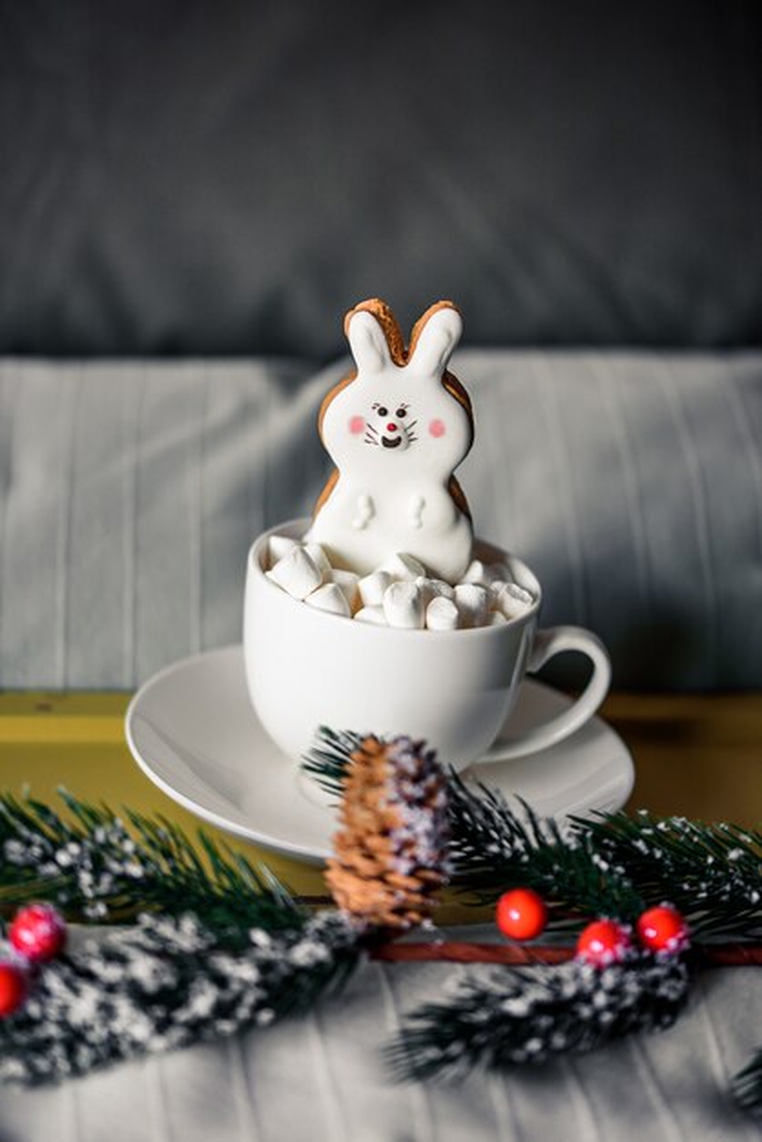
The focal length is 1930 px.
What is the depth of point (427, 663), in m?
0.571
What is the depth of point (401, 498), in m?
0.605
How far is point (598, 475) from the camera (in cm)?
74.7
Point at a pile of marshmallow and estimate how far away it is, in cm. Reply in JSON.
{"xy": [396, 590], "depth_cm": 57.4}
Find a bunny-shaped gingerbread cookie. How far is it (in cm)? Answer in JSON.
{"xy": [398, 446], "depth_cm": 59.8}
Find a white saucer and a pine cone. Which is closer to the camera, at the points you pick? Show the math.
White saucer: at (287, 803), depth ≈ 60.0 cm
Pine cone: at (391, 836), depth ≈ 49.8 cm
Comparison: 49.8 < 60.0
Closer: pine cone
